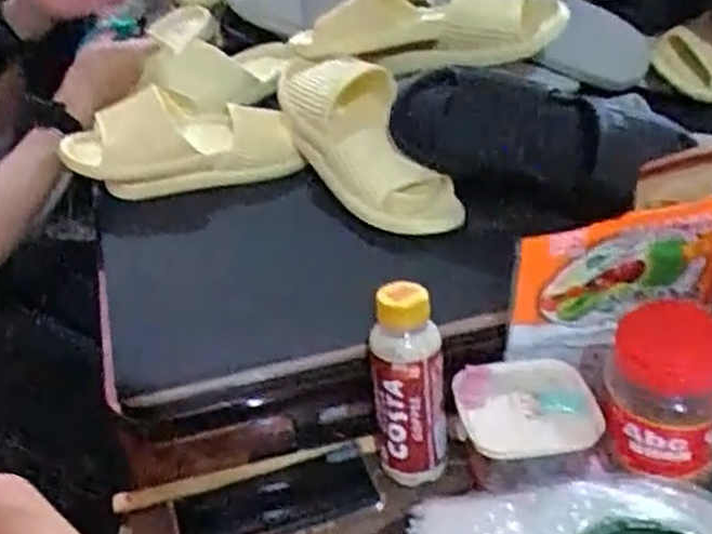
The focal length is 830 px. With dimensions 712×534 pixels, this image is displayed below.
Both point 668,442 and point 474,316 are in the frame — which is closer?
point 668,442

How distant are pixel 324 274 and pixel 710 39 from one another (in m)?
0.576

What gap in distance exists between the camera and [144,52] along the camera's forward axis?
0.977 meters

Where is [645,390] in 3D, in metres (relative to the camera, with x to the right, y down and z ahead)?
(0.224, 0.096, 0.639)

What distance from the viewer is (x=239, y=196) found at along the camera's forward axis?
35.63 inches

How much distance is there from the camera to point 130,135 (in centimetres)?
91.0

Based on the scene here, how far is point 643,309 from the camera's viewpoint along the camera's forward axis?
0.650 m

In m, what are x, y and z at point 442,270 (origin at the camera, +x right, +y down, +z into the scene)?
(0.082, 0.004, 0.785)

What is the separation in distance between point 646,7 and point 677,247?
18.29 inches

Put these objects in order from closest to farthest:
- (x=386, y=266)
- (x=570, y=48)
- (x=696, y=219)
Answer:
(x=696, y=219), (x=386, y=266), (x=570, y=48)

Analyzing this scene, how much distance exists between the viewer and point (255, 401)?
0.695m

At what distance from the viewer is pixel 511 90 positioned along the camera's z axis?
0.812 metres

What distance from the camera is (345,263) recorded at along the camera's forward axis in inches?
32.06

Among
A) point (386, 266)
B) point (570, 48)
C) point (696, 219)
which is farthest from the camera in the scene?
point (570, 48)

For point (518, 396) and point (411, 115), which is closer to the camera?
point (518, 396)

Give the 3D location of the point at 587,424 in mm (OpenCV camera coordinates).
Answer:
(182, 124, 649)

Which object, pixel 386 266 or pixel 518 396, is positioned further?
pixel 386 266

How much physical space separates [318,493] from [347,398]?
0.331ft

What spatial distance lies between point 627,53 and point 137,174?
62.3 cm

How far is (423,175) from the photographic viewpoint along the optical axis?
0.848m

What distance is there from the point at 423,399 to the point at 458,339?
106 millimetres

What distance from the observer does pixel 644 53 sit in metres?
1.052

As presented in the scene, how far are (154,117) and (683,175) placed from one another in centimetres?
55.2
